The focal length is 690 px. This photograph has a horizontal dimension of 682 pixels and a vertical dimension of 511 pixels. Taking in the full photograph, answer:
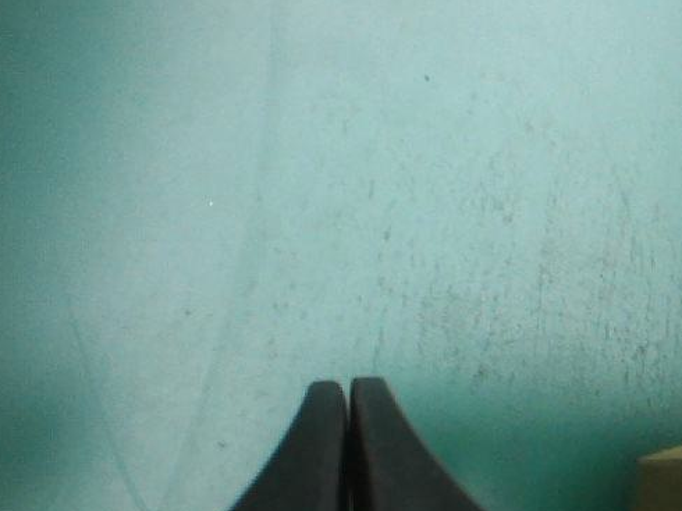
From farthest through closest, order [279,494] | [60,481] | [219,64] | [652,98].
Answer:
1. [652,98]
2. [219,64]
3. [60,481]
4. [279,494]

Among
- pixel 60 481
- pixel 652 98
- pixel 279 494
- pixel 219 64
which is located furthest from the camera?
pixel 652 98

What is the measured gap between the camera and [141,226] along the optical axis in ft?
0.84

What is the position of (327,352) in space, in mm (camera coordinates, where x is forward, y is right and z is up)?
(283, -5, -40)

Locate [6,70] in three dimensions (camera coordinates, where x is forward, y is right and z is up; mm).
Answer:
(241, -116, 65)

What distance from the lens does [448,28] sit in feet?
1.13

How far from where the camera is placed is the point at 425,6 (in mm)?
339

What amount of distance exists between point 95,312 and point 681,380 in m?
0.31

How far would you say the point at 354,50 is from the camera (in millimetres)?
314

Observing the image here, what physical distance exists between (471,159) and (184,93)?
0.469 ft

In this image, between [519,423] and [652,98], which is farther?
[652,98]

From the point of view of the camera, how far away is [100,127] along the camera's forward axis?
253 millimetres

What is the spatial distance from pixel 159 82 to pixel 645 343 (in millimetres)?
283

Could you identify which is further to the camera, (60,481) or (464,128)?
(464,128)

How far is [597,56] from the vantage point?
39.5cm

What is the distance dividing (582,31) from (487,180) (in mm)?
122

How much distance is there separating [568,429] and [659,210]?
0.477 feet

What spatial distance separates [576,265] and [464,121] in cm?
9.7

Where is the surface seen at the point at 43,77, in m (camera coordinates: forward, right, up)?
(0.247, -0.106, 0.064)

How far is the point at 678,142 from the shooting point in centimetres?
41.8

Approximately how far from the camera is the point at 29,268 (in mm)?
235

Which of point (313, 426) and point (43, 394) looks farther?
point (43, 394)

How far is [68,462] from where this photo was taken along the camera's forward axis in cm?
23.1
